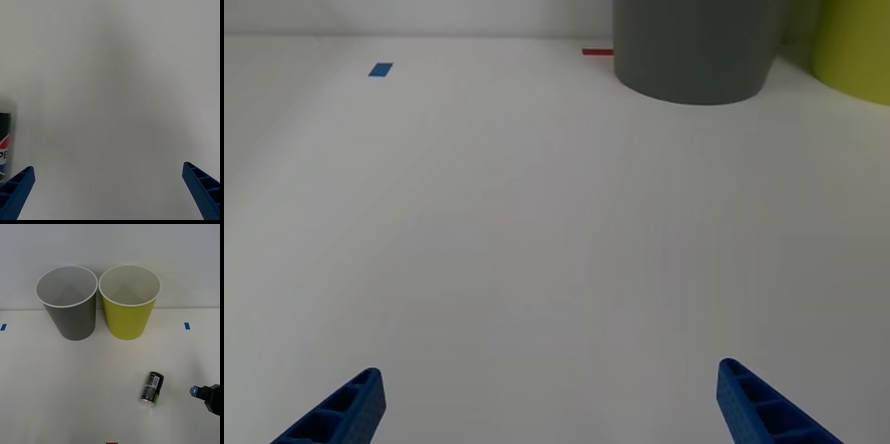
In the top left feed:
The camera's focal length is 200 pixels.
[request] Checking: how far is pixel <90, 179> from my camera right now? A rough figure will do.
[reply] Its depth is about 24 cm.
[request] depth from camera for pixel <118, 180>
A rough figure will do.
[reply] That's 23 cm.
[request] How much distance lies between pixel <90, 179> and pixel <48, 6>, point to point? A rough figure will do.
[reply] Just about 22 cm.
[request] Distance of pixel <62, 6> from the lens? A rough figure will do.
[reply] The depth is 26 cm.
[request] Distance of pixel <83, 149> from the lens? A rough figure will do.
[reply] 24 cm or so.
